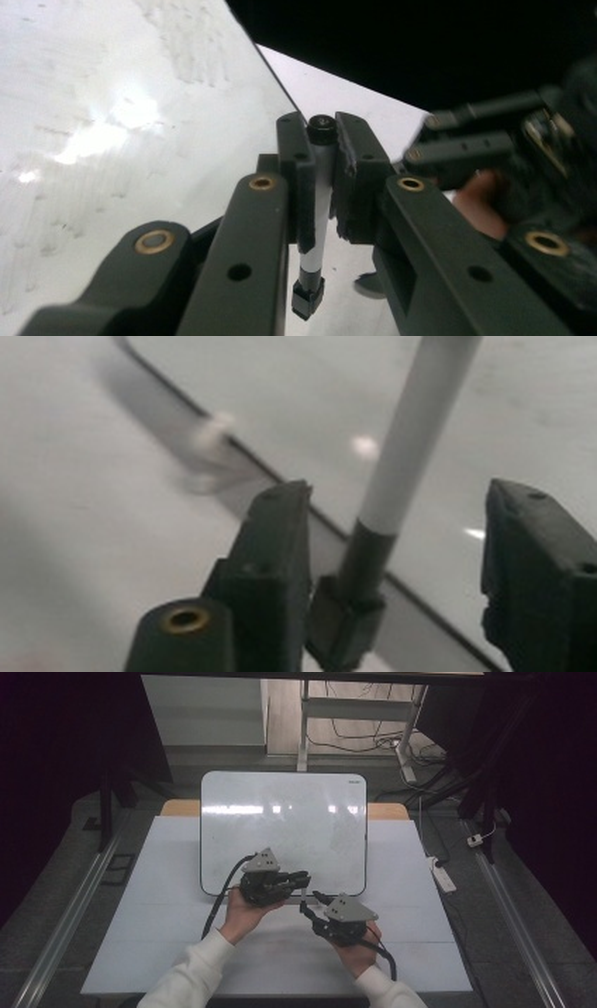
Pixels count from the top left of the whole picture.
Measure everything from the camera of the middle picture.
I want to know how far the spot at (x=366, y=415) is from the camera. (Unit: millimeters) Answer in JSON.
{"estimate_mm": 228}
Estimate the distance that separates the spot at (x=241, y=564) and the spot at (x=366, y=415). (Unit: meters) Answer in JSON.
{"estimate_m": 0.162}
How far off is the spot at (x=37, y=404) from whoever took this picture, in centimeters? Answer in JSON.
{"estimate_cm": 30.7}
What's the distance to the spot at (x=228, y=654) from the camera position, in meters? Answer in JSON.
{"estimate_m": 0.064}
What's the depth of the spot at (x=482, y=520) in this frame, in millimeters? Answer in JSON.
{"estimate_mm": 194}
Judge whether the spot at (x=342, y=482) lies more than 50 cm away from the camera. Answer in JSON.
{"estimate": false}
